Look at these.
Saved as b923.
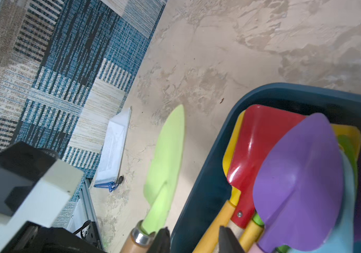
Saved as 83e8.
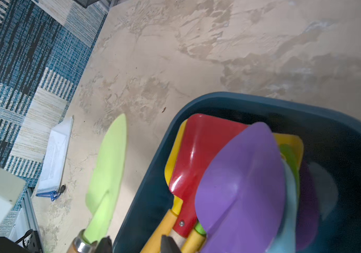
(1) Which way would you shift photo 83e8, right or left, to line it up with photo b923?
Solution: right
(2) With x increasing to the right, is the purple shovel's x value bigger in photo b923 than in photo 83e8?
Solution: yes
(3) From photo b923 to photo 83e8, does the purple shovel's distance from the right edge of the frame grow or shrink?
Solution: grow
